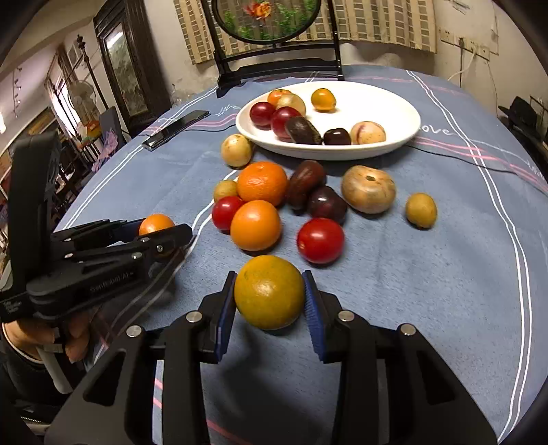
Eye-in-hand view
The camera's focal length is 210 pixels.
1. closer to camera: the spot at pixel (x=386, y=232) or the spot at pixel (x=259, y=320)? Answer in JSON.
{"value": "spot at pixel (x=259, y=320)"}
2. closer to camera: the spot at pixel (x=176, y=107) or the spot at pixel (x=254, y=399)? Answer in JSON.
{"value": "spot at pixel (x=254, y=399)"}
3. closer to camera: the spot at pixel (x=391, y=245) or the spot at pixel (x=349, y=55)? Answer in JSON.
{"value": "spot at pixel (x=391, y=245)"}
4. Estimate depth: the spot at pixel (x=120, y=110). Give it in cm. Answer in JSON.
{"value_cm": 135.9}
